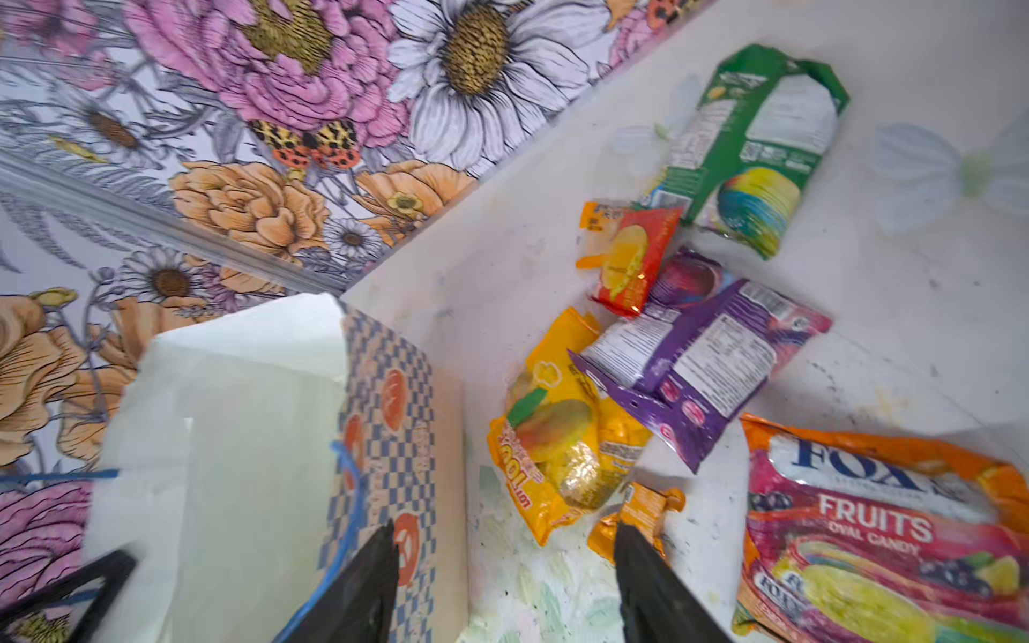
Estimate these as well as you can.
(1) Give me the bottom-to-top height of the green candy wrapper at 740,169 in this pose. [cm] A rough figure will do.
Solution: 4cm
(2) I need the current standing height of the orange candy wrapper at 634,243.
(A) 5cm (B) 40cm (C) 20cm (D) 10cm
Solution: (A)
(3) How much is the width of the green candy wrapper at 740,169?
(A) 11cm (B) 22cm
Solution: (A)
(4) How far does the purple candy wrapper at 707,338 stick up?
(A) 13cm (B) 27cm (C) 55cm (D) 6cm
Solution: (D)
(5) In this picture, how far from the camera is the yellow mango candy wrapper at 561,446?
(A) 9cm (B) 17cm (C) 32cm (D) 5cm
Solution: (C)
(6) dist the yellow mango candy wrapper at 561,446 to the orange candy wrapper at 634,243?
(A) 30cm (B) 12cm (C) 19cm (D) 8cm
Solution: (C)
